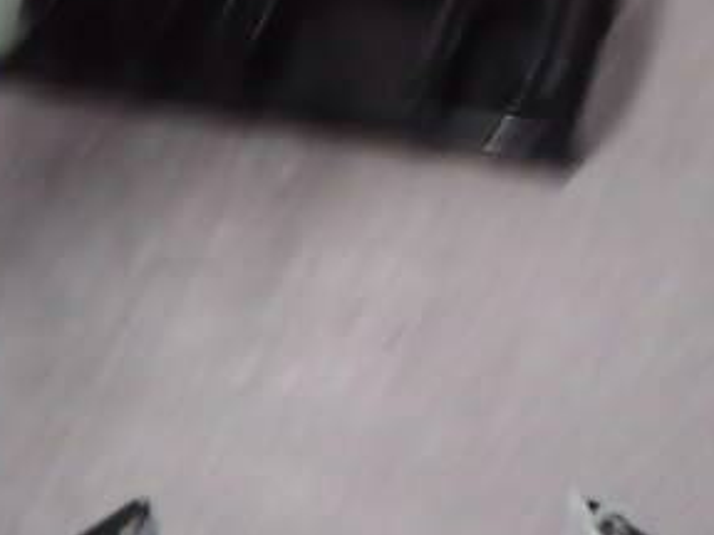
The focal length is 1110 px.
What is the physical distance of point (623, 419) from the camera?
1.624 feet

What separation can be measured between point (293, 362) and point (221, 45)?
7.46 inches

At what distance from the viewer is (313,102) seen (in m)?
0.598

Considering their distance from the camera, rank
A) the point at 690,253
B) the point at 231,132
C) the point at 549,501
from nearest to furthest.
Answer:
the point at 549,501, the point at 690,253, the point at 231,132

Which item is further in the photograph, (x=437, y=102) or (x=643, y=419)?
(x=437, y=102)

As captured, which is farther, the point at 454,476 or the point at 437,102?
the point at 437,102

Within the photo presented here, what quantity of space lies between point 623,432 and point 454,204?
0.485 ft

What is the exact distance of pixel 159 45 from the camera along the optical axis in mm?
631

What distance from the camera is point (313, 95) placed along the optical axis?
604 millimetres

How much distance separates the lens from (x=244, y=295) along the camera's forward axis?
56.8 cm

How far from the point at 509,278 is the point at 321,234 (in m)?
0.102

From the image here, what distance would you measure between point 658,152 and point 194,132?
0.823ft

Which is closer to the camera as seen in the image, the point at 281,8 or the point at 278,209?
the point at 278,209

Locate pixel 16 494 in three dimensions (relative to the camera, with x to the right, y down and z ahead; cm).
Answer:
(-16.4, 10.9, 53.8)

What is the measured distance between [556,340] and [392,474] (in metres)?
0.099

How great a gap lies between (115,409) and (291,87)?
7.84 inches

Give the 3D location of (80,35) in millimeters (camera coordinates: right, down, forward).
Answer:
(-156, -131, 642)

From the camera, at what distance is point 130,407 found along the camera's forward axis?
0.549 meters

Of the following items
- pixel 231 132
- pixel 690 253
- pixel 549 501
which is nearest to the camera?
pixel 549 501

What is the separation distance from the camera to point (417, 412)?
20.35 inches

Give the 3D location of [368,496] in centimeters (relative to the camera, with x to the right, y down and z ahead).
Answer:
(0.5, 10.4, 50.2)

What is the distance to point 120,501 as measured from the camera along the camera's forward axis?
52.5cm

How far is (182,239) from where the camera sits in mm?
593
